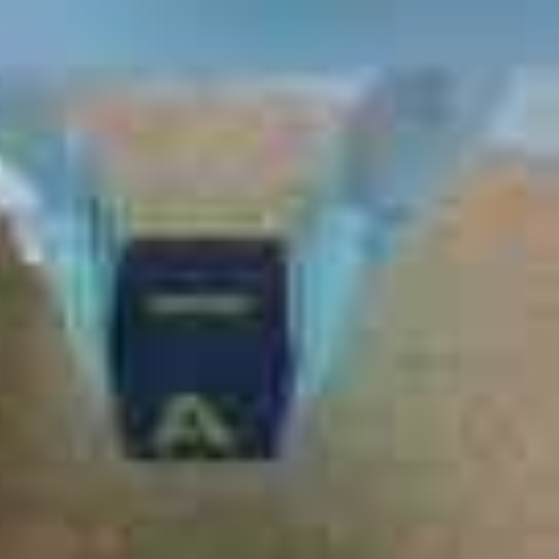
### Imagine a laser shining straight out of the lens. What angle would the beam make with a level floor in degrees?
56°

